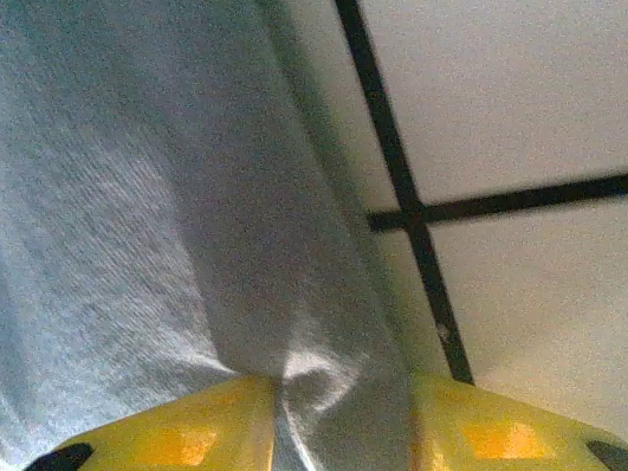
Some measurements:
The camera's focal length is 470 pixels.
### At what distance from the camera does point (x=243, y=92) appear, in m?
approx. 0.075 meters

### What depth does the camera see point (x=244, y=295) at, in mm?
approx. 91 millimeters

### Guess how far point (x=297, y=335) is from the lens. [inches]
approx. 3.5 inches

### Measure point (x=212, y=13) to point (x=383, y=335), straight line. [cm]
approx. 6.1 centimeters

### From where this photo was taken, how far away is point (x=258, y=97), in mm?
approx. 75 millimeters

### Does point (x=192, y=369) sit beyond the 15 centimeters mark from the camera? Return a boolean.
false

